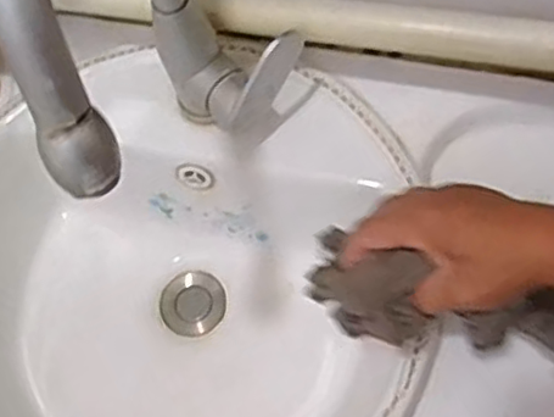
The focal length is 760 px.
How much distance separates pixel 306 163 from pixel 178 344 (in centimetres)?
21.7

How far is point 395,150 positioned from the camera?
600 mm

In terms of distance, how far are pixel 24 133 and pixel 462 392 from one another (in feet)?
1.410

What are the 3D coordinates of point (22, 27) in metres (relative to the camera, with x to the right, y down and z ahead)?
(-0.089, -0.063, 0.262)

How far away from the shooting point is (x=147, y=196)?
695 millimetres

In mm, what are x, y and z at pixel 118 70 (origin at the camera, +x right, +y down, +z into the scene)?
(-136, -119, 647)

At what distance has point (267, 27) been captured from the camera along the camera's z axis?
1.851 ft

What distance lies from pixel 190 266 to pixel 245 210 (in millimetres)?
80

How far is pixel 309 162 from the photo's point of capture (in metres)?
0.624

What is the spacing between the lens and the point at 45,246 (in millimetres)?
706

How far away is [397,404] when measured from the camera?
1.735 feet

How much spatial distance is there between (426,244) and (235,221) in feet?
0.904

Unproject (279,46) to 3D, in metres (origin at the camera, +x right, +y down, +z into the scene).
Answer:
(0.001, -0.115, 0.541)

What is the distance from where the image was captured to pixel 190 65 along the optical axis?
0.555 meters

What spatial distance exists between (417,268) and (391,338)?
0.048m

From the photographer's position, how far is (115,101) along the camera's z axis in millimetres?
661

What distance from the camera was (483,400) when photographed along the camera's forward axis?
54.7 cm
